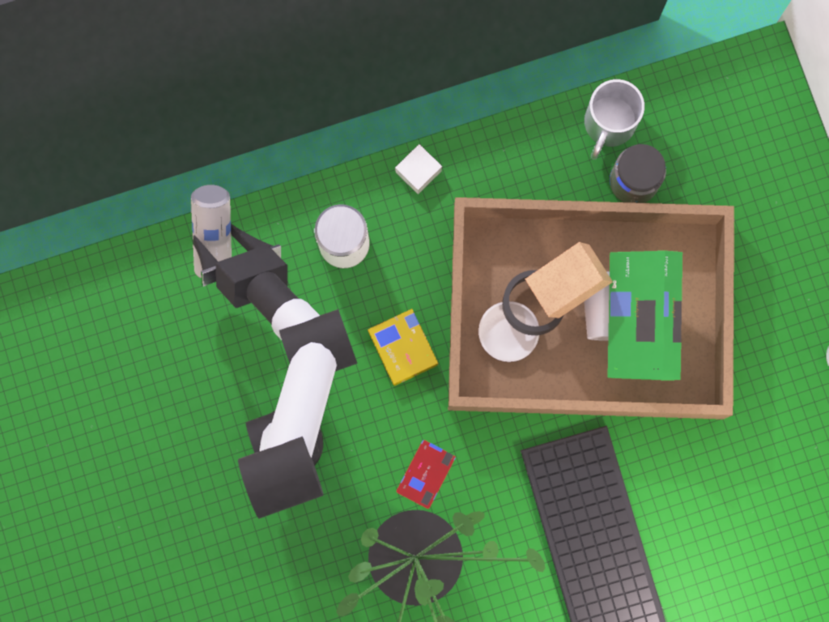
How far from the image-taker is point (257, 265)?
2.26 meters

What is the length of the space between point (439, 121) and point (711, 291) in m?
1.00

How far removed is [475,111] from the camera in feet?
10.89

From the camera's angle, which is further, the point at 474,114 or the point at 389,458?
the point at 474,114

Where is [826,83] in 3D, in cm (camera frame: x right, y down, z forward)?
(59.6, -32.9, 242.5)

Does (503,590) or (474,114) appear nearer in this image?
(503,590)

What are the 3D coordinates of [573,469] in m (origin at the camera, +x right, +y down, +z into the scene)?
(0.229, 0.228, 2.414)

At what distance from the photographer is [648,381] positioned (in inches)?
96.17

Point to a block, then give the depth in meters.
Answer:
(418,169), 2.461 meters

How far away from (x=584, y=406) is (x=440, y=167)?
1.351 feet

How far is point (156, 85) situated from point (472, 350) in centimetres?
71.5

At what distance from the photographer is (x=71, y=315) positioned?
8.085ft

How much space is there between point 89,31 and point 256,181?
3.038 ft

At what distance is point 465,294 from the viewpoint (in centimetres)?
246.2

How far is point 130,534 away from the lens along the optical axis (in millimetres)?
2418

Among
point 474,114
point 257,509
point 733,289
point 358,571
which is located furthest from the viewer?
point 474,114

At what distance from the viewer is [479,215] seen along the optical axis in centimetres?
246.8

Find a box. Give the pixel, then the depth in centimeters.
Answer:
(645, 315), 233.4 centimeters

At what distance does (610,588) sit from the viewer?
2388 millimetres
